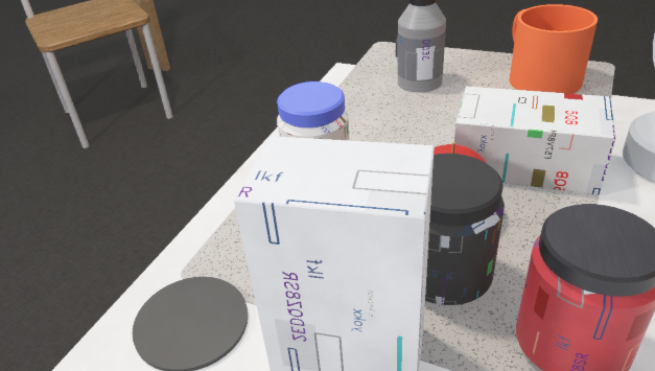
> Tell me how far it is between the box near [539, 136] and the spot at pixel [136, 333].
approximately 381 mm
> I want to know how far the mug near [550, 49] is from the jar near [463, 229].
approximately 345 mm
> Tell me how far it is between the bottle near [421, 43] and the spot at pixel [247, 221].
approximately 438 mm
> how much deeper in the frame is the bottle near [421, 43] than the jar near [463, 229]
approximately 279 mm
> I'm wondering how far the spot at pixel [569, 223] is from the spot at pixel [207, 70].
approximately 2644 mm
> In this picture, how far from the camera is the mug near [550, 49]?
approximately 640 mm
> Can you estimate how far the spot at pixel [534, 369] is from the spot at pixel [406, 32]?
approximately 413 mm
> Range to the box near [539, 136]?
approximately 512 mm
